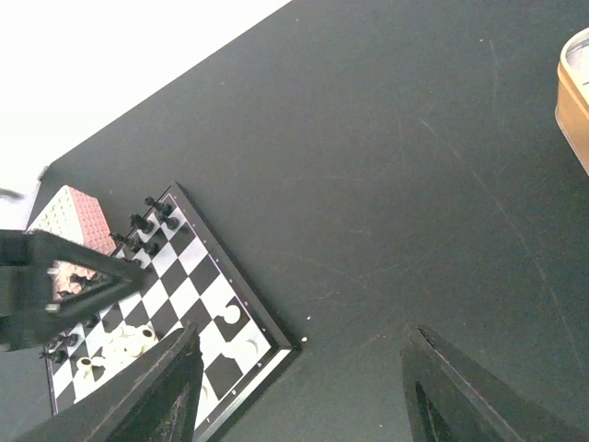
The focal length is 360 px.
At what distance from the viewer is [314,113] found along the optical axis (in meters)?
0.398

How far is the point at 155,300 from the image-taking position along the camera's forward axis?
15.19 inches

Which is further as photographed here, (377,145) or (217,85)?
(217,85)

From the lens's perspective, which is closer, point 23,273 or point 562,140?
point 23,273

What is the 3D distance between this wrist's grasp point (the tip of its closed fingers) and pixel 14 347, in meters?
0.184

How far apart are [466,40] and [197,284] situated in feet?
1.135

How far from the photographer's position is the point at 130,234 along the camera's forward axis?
46.5 cm

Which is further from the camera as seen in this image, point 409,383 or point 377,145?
point 377,145

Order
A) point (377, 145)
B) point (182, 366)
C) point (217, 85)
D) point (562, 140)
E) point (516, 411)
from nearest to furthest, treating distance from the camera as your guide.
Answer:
1. point (516, 411)
2. point (182, 366)
3. point (562, 140)
4. point (377, 145)
5. point (217, 85)

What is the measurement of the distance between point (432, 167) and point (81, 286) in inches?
17.68

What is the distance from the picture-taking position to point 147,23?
1.883 feet

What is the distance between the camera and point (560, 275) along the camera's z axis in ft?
0.726

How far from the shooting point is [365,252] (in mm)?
297

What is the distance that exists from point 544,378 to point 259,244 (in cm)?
24.7

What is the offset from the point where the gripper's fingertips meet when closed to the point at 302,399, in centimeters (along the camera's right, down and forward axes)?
(0.6, 10.3, 18.0)

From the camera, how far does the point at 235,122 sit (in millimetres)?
471

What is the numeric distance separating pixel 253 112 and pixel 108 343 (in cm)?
31.8

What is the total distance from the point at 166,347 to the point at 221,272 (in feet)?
0.914

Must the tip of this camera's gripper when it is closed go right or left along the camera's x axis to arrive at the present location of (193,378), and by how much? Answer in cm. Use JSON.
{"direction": "left", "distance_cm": 2.7}

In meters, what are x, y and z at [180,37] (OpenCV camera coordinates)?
(-0.185, -0.310, 0.600)

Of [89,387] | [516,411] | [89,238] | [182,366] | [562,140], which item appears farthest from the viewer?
[89,238]

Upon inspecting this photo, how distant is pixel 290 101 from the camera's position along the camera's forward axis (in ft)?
1.406

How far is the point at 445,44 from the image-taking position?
0.341m

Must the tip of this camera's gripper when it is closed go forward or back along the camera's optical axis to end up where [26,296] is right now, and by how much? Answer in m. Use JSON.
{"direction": "forward", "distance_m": 0.102}

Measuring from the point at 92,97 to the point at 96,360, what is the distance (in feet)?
1.744

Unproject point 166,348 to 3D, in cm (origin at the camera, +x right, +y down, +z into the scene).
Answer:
(-2.7, 2.7, 7.7)

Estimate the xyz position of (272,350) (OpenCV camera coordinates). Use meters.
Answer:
(-0.014, 0.102, 0.287)
